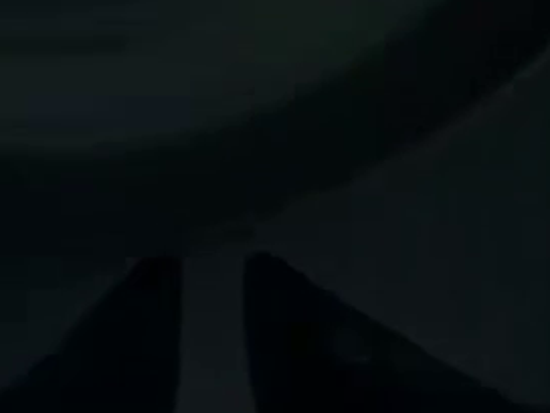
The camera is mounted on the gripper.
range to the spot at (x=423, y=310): 6.0 in
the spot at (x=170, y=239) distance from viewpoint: 4.8 in
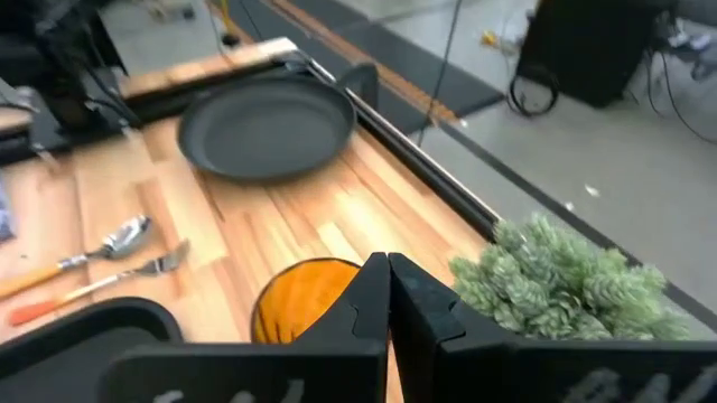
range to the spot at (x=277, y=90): 23.5 in
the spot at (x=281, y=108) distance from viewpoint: 23.0 in
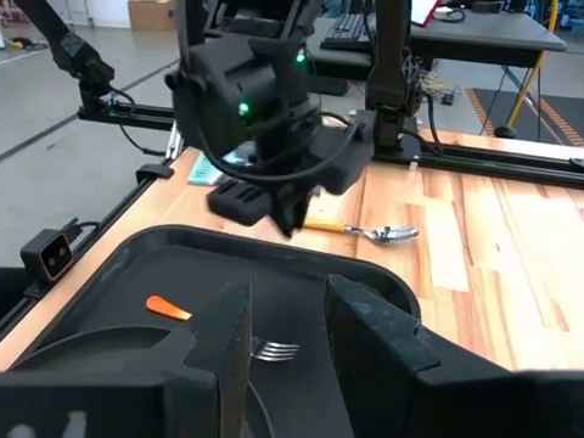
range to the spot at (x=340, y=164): 13.4 in
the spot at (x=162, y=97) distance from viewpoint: 124.1 in
